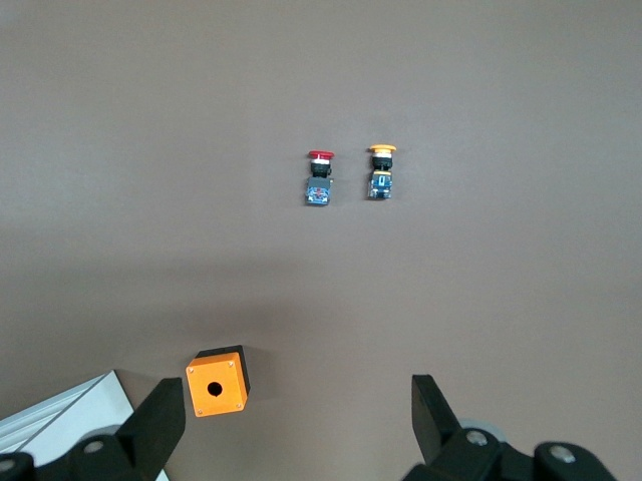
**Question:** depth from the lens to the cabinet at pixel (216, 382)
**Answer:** 22.1 in.

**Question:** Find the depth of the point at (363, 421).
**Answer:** 25.1 in.

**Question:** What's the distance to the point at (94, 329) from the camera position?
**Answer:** 24.2 in.

